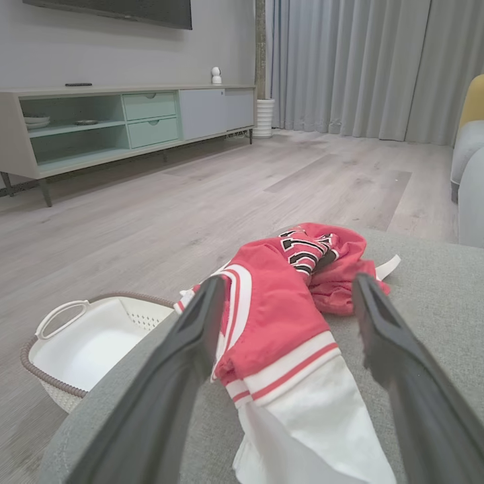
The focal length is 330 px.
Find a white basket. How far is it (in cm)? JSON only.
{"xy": [69, 357], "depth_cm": 62.9}
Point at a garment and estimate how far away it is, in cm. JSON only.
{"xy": [281, 372], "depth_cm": 18.9}
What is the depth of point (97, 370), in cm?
62.6
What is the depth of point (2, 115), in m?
1.384
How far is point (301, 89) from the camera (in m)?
3.844
